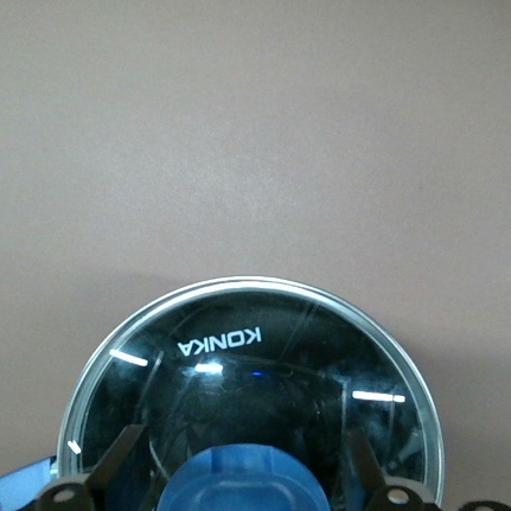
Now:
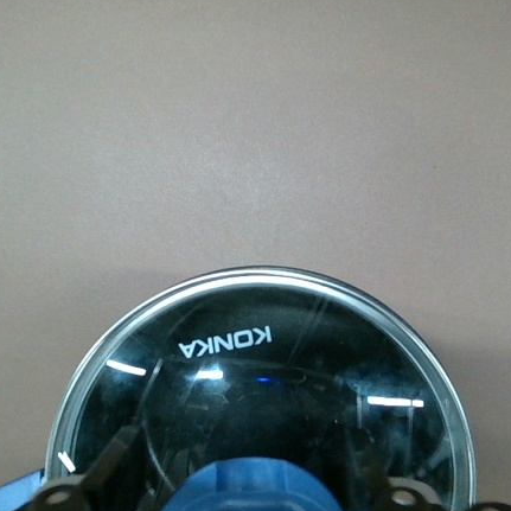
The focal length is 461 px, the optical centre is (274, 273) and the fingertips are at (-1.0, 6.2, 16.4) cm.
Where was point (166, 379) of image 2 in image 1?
[166, 375]
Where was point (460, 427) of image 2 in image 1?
[432, 421]
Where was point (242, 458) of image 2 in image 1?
[234, 444]
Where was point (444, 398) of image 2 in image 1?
[416, 399]
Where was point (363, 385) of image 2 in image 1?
[343, 380]
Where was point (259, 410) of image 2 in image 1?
[250, 402]
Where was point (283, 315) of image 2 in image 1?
[275, 318]
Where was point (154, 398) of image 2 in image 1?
[155, 392]
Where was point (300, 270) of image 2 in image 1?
[293, 280]
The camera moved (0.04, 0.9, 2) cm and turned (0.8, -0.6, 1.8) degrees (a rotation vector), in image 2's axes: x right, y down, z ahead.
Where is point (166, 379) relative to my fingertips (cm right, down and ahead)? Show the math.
In image 1: (166, 375)
Lens distortion: small
Corrected for the turn = (166, 375) rotated by (-0.8, 0.6, -1.8) degrees = (174, 385)
Parallax in x = 174 - 166 = 8 px, too small to triangulate
Estimated depth: about 16.5 cm
Right of the camera = (x - centre x) * depth / focal length = (166 - 274) * 16.5 / 461 = -3.9 cm
Down from the camera = (y - centre y) * depth / focal length = (379 - 273) * 16.5 / 461 = 3.8 cm
From the fingertips = (right, down, depth) - fingertips = (-3.9, 3.8, 16.5) - (-1.0, 6.2, 16.4) = (-2.9, -2.4, 0.1) cm
Between the fingers? no
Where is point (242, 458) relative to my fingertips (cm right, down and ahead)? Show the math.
In image 1: (234, 444)
Lens distortion: small
Corrected for the turn = (234, 444) rotated by (-0.8, 0.6, -1.8) degrees = (244, 452)
Parallax in y = 452 - 458 = -6 px, too small to triangulate
Estimated depth: about 13.9 cm
Right of the camera = (x - centre x) * depth / focal length = (242 - 274) * 13.9 / 461 = -1.0 cm
Down from the camera = (y - centre y) * depth / focal length = (458 - 273) * 13.9 / 461 = 5.6 cm
From the fingertips = (right, down, depth) - fingertips = (-1.0, 5.6, 13.9) - (-1.0, 6.2, 16.4) = (0.0, -0.6, -2.5) cm
Between the fingers? yes
